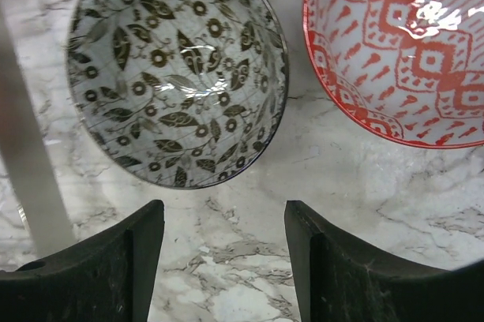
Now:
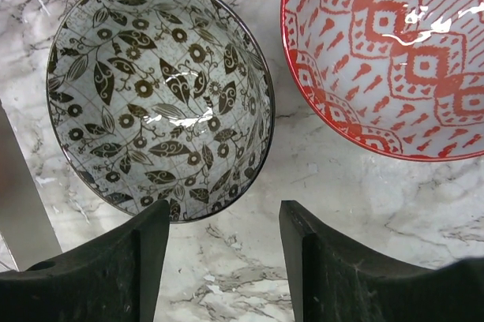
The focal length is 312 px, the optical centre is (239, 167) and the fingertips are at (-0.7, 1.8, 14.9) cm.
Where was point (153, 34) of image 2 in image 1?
[174, 4]
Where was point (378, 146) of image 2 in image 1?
[381, 130]
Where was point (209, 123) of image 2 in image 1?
[220, 98]
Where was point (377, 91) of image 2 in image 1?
[383, 80]
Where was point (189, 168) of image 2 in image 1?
[197, 140]
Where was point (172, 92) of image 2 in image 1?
[186, 64]
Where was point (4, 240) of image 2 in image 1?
[13, 194]
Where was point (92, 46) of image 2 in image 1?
[115, 10]
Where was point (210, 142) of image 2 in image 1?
[219, 116]
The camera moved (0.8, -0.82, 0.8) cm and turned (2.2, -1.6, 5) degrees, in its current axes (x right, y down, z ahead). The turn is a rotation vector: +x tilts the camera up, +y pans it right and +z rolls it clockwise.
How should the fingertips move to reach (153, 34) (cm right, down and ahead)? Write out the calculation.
Match in image 1: (174, 4)
Lens distortion: small
With the camera's turn undone = (174, 4) rotated by (-2.2, 1.6, -5) degrees = (171, 26)
Shift in x = 171 - 153 = 18 px
Pixels from centre = 171 - 239 = -68 px
Depth = (focal length * move right - pixels from centre * move ahead) / shift = (312 * 0.8 - (-68) * 0.8) / 18 = (249.6 - (-54.4)) / 18 = 304 / 18 = 16.9 cm
Right of the camera = (x - centre x) * depth / focal length = (153 - 239) * 16.9 / 312 = -4.7 cm
Down from the camera = (y - centre y) * depth / focal length = (34 - 167) * 16.9 / 312 = -7.2 cm
From the fingertips = (right, down, depth) - fingertips = (-4.7, -7.2, 16.9) - (-0.7, 1.8, 14.9) = (-4.0, -9.0, 2.0) cm
Between the fingers? no
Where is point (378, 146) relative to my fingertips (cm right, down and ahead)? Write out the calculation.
Match in image 1: (381, 130)
Lens distortion: small
With the camera's turn undone = (381, 130) rotated by (-2.2, 1.6, -5) degrees = (388, 129)
Shift in y = 129 - 146 = -17 px
Pixels from centre = 129 - 167 = -38 px
Depth = (focal length * move down - pixels from centre * move ahead) / shift = (312 * (-0.82) - (-38) * 0.8) / (-17) = (-255.84 - (-30.4)) / (-17) = -225.44 / (-17) = 13.3 cm
Right of the camera = (x - centre x) * depth / focal length = (378 - 239) * 13.3 / 312 = 5.9 cm
Down from the camera = (y - centre y) * depth / focal length = (146 - 167) * 13.3 / 312 = -0.9 cm
From the fingertips = (right, down, depth) - fingertips = (5.9, -0.9, 13.3) - (-0.7, 1.8, 14.9) = (6.6, -2.7, -1.6) cm
Between the fingers? no
